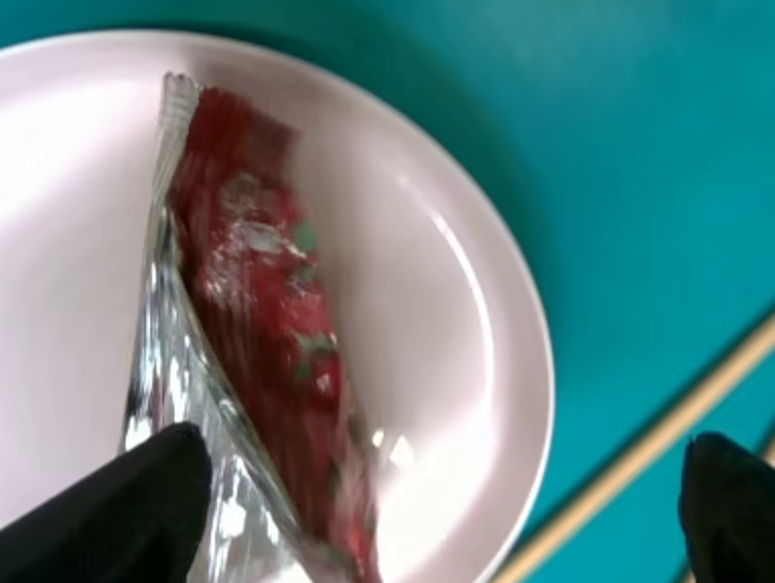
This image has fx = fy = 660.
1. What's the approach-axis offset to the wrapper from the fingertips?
3.6 centimetres
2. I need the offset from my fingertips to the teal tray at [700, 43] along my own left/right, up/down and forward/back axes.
6.4 centimetres right; 4.0 centimetres up; 9.9 centimetres forward
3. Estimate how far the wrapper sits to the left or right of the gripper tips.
4.3 centimetres left
